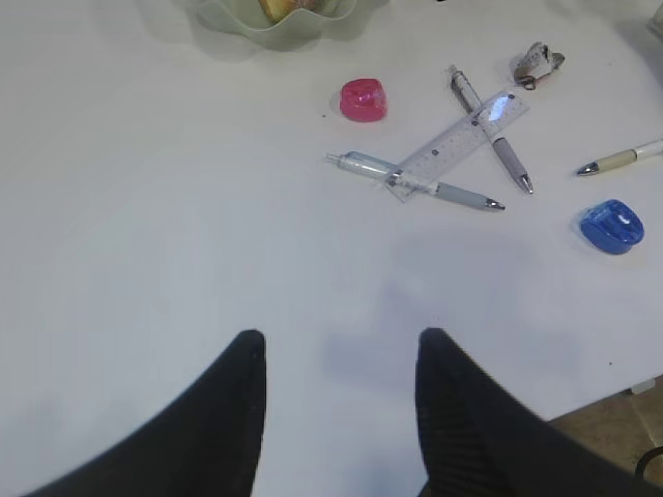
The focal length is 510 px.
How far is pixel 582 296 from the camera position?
1.253ft

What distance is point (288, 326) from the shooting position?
1.174ft

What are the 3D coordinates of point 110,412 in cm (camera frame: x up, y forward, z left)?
(-11.4, 32.5, 14.0)

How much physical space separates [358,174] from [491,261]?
127 mm

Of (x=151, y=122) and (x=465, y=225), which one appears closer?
(x=465, y=225)

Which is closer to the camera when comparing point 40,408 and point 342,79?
point 40,408

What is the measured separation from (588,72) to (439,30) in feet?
0.491

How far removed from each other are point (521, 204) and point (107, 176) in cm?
33.6

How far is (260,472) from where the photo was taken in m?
0.313

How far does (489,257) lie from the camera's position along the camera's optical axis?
0.394 meters

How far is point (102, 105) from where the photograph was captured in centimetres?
44.7

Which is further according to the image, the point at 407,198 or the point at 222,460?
the point at 407,198

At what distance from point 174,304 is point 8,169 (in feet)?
0.603

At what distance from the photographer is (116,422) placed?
0.323m

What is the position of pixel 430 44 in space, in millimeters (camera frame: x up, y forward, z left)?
(186, 507, -97)

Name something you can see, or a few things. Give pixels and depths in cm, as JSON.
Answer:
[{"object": "ruler", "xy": [456, 145], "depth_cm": 43.6}]

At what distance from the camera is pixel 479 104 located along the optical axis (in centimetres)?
46.1

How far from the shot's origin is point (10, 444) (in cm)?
31.3
